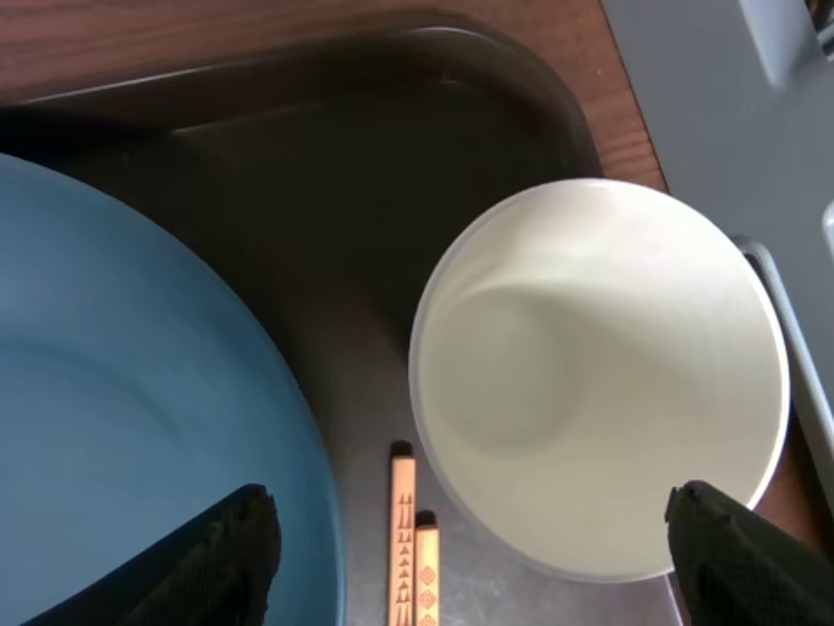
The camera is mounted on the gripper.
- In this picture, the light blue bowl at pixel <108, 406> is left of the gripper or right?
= left
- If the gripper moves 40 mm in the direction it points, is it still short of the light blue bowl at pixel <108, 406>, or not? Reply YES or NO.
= YES
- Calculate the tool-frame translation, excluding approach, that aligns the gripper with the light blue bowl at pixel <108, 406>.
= 104 mm to the left; 23 mm down
